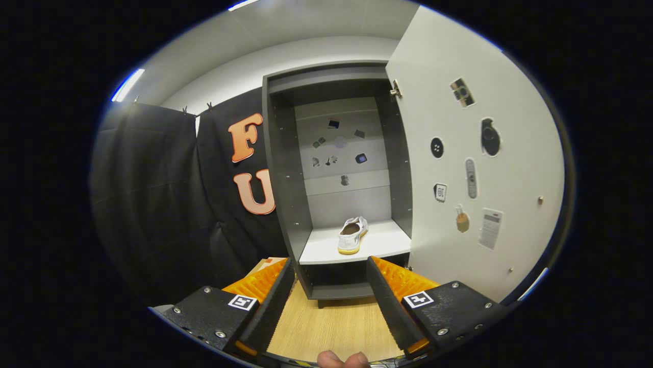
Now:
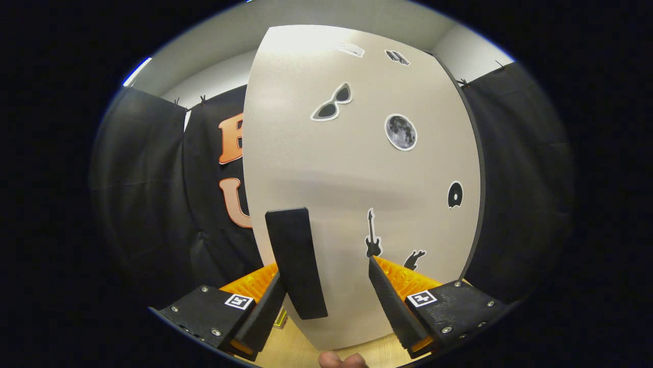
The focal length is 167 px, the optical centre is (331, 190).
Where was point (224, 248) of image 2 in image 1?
[240, 233]
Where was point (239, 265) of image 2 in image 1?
[253, 250]
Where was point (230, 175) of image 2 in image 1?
[242, 171]
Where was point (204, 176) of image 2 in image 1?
[219, 174]
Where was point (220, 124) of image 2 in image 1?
[229, 128]
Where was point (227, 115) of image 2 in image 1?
[234, 119]
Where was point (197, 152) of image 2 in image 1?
[210, 153]
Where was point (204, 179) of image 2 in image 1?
[219, 176]
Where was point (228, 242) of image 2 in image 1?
[243, 228]
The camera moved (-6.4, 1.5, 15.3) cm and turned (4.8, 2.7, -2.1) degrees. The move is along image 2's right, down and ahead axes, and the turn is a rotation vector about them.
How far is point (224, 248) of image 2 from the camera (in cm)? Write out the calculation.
Same point in image 1: (240, 233)
Lens distortion: too large to triangulate
Depth by eye ≈ 74.0 cm
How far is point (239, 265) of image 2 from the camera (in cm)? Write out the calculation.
Same point in image 1: (253, 250)
Lens distortion: too large to triangulate
Depth by eye ≈ 75.1 cm
